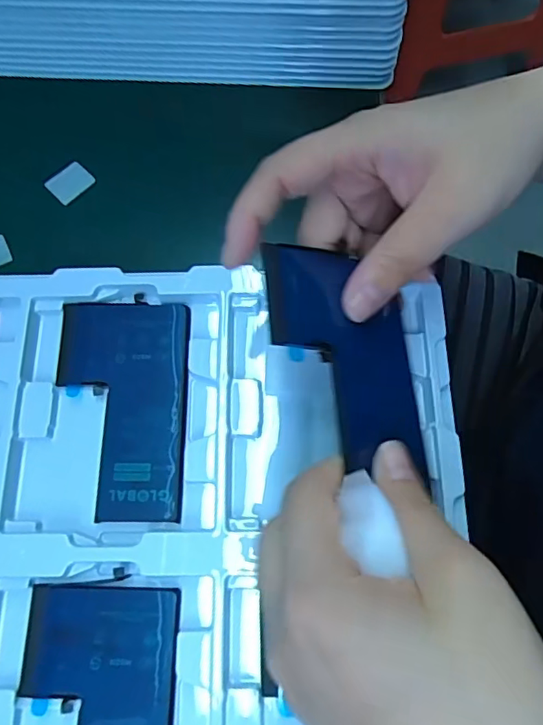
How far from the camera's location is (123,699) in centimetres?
22.3

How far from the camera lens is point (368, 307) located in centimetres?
21.8

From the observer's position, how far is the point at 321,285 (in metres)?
0.226

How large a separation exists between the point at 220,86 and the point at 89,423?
22.7 cm

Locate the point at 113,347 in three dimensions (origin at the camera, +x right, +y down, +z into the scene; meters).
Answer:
(-0.081, -0.008, 0.274)

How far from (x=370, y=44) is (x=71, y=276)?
0.213m

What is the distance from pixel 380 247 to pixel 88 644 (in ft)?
0.685

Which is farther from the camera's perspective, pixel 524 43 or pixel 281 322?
pixel 524 43

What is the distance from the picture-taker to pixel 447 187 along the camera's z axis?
0.208m

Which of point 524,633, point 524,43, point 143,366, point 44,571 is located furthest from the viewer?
point 524,43

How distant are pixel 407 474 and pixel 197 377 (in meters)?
0.119

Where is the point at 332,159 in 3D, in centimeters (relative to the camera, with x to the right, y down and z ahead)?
(2.4, -7.9, 20.8)

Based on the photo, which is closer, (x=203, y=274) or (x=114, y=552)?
(x=114, y=552)

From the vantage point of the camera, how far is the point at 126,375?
0.885ft

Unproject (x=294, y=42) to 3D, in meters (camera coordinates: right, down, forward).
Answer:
(0.013, -0.184, 0.309)

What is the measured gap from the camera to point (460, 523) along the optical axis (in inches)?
9.30

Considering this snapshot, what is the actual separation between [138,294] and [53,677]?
18.0 centimetres

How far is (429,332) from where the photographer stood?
0.877 ft

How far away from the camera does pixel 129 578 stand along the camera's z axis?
0.790ft

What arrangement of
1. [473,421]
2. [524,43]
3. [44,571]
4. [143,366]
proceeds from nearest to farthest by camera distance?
[44,571], [143,366], [473,421], [524,43]

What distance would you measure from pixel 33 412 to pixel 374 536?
177 millimetres

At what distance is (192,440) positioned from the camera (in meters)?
0.258

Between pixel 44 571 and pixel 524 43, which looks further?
pixel 524 43
